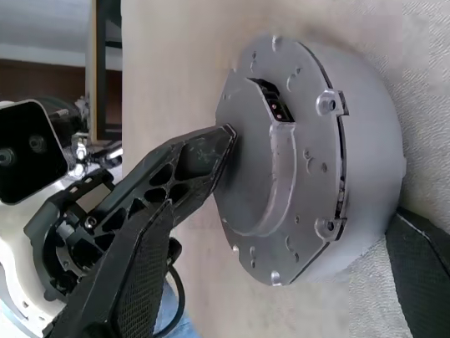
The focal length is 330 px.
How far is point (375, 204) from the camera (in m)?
0.085
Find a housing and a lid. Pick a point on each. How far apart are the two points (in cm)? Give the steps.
Housing: pixel (359, 129), depth ~ 8.2 cm
Lid: pixel (308, 153), depth ~ 9.2 cm
Difference across the image ~ 1.2 cm
Depth difference = 9.2 - 8.2 = 1.0 cm
Straight-line distance = sqrt(difference across the image**2 + depth difference**2) = sqrt(1.2**2 + 1.0**2) = 1.6 cm
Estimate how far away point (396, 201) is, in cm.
8.8
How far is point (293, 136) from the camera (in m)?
0.099
